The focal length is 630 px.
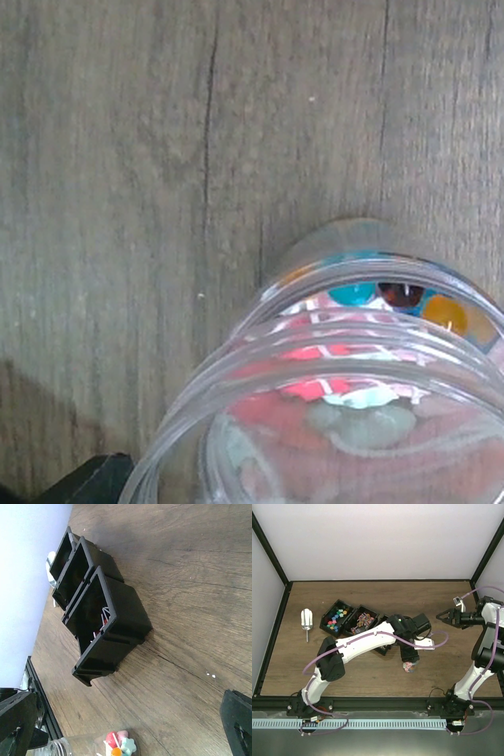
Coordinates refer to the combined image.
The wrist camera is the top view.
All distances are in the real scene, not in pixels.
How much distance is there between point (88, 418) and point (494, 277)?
0.16 meters

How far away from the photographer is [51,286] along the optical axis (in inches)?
9.32

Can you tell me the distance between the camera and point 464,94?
20.7 centimetres

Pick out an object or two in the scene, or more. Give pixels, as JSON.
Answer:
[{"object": "small clear jar", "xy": [353, 479]}]

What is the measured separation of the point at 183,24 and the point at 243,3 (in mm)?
22

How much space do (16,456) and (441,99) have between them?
204 mm

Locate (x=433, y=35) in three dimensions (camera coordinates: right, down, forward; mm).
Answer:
(62, -74, 206)

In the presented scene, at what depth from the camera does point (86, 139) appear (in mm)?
228

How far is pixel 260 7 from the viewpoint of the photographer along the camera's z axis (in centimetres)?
21.4

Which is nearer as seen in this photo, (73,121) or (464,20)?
(464,20)

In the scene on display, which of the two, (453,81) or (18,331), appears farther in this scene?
(18,331)

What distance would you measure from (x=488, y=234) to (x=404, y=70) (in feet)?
0.21

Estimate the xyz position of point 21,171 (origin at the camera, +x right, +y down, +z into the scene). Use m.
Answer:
(-0.080, -0.028, 0.233)

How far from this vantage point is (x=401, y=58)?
20.9 centimetres

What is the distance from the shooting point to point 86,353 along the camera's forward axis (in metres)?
0.24

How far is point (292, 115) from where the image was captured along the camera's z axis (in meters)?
0.22

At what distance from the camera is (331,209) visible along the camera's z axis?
0.718 ft
